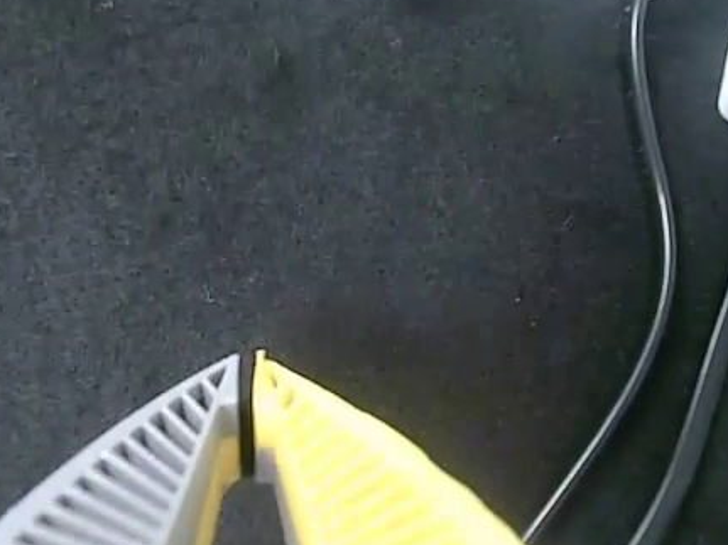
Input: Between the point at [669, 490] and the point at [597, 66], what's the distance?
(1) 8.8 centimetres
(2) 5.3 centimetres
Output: 1
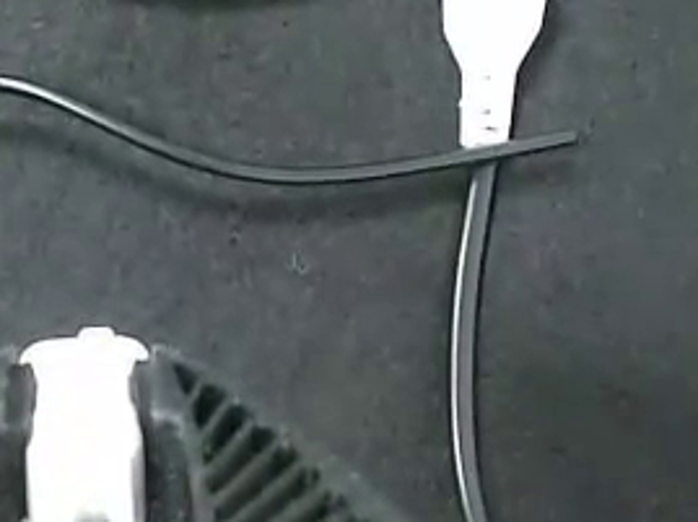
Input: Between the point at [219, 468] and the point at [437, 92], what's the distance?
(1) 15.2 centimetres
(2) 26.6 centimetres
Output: 1
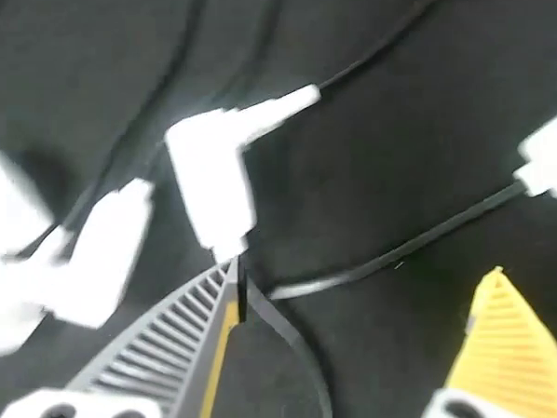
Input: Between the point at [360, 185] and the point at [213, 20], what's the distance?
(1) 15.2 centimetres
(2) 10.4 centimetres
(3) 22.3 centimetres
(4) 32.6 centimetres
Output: 2
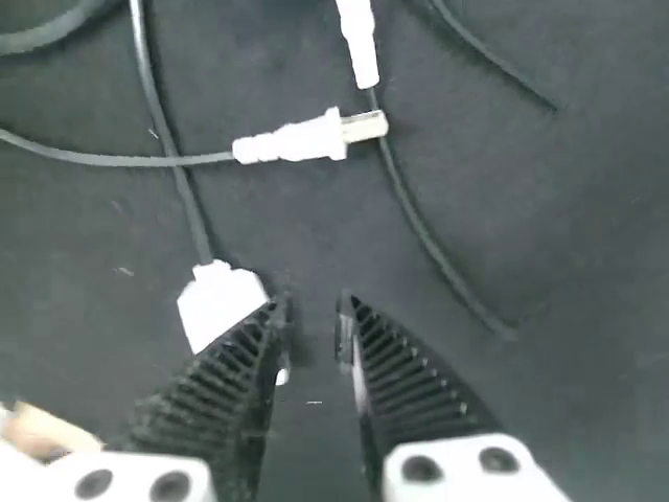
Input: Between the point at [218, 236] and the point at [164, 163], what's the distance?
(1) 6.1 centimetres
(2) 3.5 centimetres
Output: 2
